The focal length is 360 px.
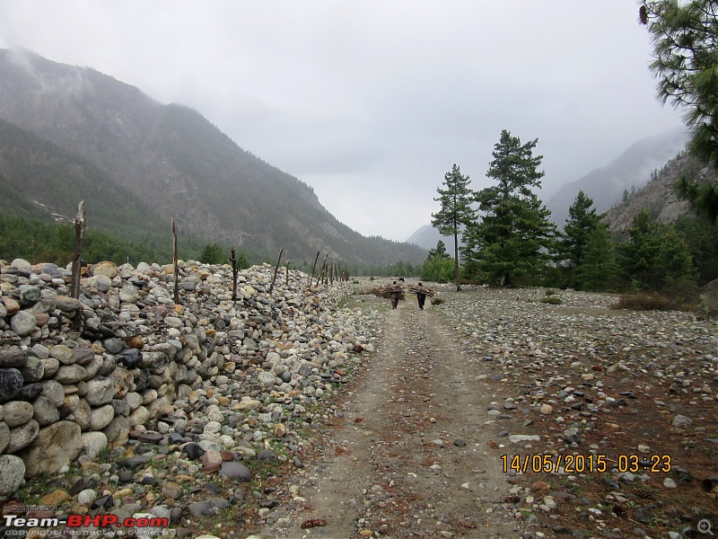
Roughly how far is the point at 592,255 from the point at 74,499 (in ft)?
139

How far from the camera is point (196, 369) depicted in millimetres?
7758

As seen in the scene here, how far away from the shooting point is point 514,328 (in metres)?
14.2

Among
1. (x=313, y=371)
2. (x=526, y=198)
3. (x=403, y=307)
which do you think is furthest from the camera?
(x=526, y=198)

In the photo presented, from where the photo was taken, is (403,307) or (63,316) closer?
(63,316)

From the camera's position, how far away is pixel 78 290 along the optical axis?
6.52 meters

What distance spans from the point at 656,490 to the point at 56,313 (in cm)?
848

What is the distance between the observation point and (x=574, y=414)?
616cm

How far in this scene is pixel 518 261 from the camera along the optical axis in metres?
30.5

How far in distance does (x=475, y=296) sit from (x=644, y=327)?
16.9 metres

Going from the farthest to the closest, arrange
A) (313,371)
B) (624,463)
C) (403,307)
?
1. (403,307)
2. (313,371)
3. (624,463)

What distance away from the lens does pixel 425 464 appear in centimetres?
506

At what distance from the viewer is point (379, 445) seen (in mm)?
5824

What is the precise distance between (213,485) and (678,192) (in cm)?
1236

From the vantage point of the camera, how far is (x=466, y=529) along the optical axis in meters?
3.71

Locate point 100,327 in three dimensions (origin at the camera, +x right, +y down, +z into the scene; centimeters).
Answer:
(-445, 100, 622)

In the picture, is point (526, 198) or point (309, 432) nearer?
point (309, 432)

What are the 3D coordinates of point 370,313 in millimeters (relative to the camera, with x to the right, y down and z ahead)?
(660, 2615, 21234)

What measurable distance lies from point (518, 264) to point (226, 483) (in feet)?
98.7

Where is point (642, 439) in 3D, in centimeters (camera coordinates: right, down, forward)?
(401, 241, 511)

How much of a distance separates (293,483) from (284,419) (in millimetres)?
1959

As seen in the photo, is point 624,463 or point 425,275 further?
point 425,275

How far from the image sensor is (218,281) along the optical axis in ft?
42.0
